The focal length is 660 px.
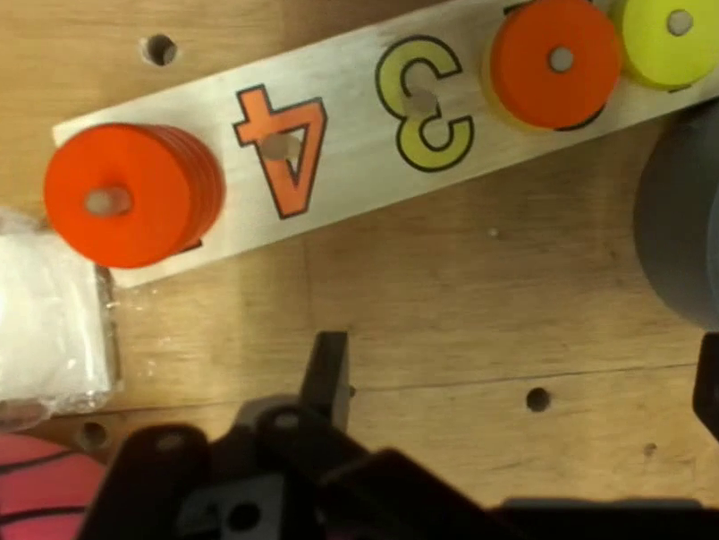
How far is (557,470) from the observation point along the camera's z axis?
24.5 centimetres

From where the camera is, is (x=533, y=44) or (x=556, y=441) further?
(x=556, y=441)

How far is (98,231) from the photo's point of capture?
166mm

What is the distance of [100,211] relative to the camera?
0.162m

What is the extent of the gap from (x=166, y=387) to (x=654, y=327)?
0.176m

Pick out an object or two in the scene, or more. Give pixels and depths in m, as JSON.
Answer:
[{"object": "number board", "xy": [351, 137], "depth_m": 0.203}, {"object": "peg", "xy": [107, 200], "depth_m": 0.161}]

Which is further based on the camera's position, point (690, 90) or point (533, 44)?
point (690, 90)

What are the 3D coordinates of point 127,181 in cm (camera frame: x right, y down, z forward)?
(-5.6, -2.2, 16.3)

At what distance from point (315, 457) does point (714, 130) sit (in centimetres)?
15.8

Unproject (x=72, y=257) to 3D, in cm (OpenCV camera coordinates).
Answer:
(-8.6, -0.4, 20.3)

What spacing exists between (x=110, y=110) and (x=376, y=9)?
8.8 centimetres

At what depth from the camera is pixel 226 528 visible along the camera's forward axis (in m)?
0.114

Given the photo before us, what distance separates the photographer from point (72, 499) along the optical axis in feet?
0.673

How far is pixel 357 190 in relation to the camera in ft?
0.676

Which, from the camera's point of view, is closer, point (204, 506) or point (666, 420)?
point (204, 506)

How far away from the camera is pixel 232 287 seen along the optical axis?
22.8 centimetres

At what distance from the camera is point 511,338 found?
0.768 ft

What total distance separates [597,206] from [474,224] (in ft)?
0.144
